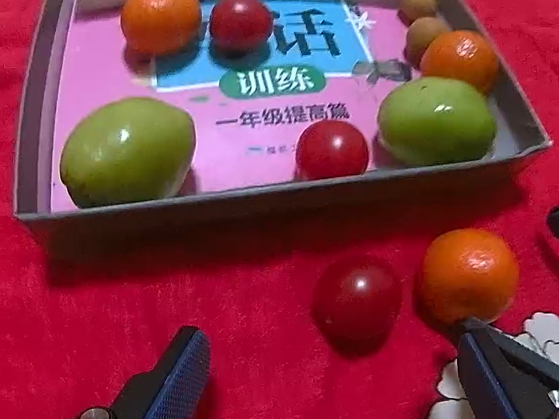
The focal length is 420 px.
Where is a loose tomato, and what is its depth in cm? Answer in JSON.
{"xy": [357, 300], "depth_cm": 14.3}
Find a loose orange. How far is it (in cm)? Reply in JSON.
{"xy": [468, 276], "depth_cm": 15.0}
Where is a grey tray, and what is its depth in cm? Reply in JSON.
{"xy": [34, 86], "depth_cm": 12.9}
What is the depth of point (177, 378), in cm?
9.1
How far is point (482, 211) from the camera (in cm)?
19.4
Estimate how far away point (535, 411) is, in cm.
7.6
